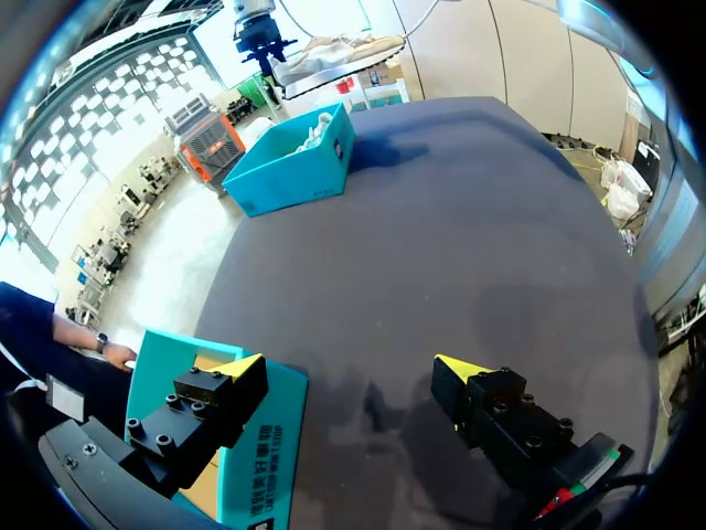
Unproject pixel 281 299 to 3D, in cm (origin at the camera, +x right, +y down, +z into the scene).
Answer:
(-12.8, 5.4, 42.0)

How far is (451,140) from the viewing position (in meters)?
0.546

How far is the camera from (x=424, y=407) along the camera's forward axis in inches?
9.70

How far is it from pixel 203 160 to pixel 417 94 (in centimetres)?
267.2

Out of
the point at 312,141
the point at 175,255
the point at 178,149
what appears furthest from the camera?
the point at 175,255

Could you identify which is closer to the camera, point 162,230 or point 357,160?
point 357,160

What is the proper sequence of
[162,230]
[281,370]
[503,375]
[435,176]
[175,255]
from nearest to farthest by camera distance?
[503,375]
[281,370]
[435,176]
[175,255]
[162,230]

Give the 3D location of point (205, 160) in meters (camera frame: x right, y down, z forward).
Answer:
(-1.906, -1.447, 2.393)

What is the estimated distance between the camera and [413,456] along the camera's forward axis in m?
0.213

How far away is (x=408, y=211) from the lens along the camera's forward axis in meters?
0.440

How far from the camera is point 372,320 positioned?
34.0 centimetres

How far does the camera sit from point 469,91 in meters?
1.474

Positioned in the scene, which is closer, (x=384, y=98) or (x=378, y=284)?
(x=378, y=284)

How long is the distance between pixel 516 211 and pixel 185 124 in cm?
343.4

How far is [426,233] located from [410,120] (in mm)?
556

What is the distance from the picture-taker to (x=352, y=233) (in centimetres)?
45.5

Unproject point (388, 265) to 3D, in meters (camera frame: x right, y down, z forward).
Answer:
(0.064, -0.008, 0.386)

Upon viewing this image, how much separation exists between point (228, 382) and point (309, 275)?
36.2cm

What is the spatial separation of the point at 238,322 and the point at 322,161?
0.382 metres

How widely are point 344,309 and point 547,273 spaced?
1.116 feet

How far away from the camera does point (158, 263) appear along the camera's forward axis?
108.55 inches

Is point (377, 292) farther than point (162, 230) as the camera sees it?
No

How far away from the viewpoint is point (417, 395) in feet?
0.849
